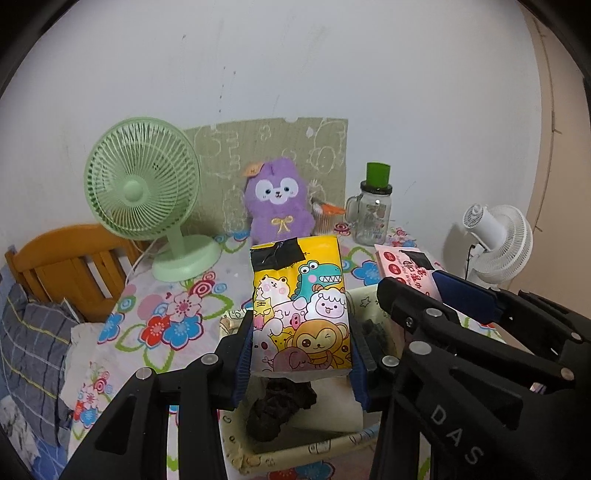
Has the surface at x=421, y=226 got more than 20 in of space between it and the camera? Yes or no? yes
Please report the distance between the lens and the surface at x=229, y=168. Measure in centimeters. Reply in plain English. The camera sees the surface at x=229, y=168 at a depth of 49.6 cm.
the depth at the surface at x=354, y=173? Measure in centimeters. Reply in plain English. Looking through the camera, the surface at x=354, y=173 is about 55.2 cm away.
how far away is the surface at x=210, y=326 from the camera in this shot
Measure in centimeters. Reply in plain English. The depth of the surface at x=210, y=326 is 32.7 cm.
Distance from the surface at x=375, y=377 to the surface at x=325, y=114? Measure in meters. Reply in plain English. From the surface at x=325, y=114 to the surface at x=375, y=377 it is 0.547 m.
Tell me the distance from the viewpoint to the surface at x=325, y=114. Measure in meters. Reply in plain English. From where the picture was taken, the surface at x=325, y=114 is about 0.460 m away.
